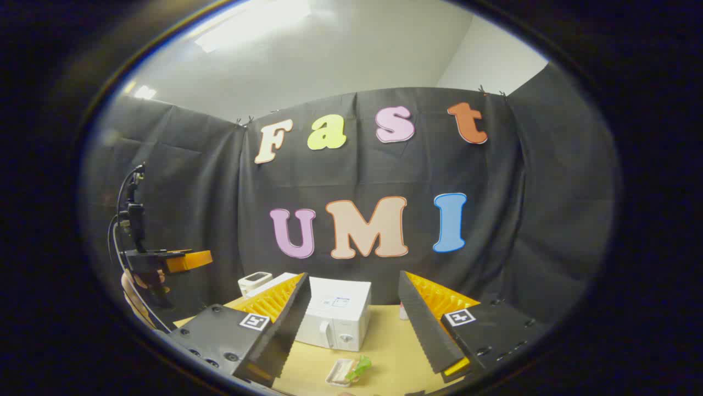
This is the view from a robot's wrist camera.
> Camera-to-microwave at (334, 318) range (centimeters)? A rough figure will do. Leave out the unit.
41
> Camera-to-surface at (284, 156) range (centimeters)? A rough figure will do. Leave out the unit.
93
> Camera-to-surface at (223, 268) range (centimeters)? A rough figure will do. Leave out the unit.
82
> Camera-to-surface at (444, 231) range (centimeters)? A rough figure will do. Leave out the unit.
70
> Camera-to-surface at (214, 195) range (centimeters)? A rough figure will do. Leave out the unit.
85
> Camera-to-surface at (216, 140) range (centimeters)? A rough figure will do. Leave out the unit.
85
